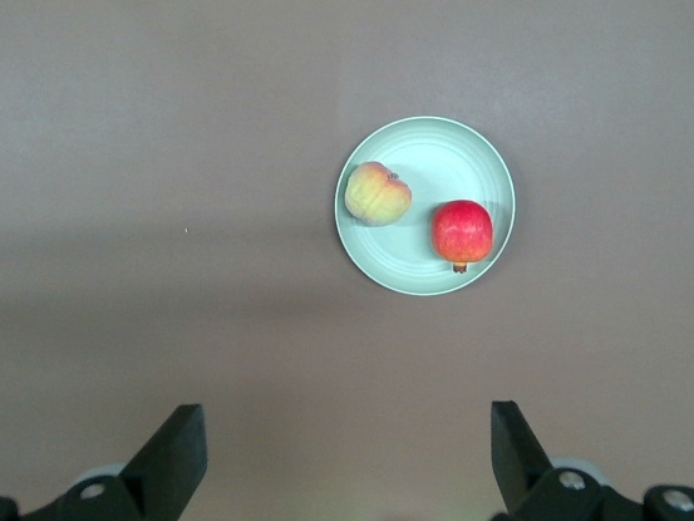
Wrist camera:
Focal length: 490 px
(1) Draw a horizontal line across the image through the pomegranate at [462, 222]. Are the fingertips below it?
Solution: yes
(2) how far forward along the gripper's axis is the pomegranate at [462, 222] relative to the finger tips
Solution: around 0.39 m
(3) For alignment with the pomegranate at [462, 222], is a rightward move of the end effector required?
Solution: yes
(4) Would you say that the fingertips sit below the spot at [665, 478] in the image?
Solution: no
